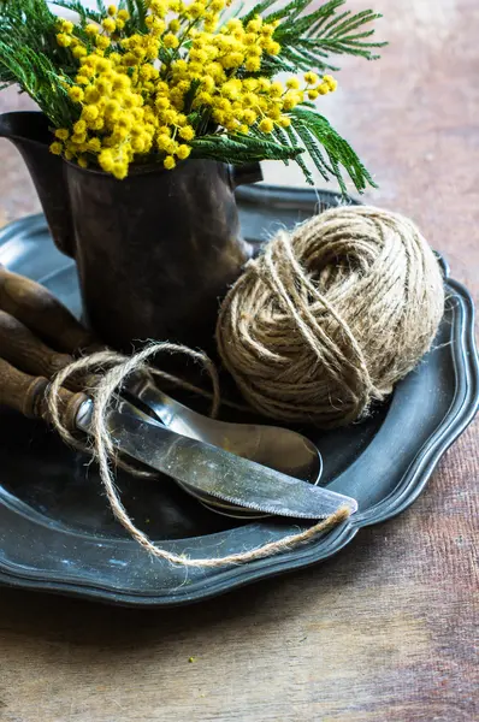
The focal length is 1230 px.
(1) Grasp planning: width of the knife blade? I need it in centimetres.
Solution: 1.8cm
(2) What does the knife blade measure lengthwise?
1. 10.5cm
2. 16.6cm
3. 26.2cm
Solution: 1. 10.5cm
